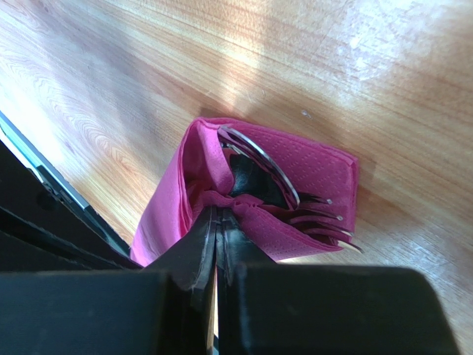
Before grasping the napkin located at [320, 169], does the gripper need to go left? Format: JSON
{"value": false}

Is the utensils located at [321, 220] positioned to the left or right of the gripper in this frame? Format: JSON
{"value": "right"}

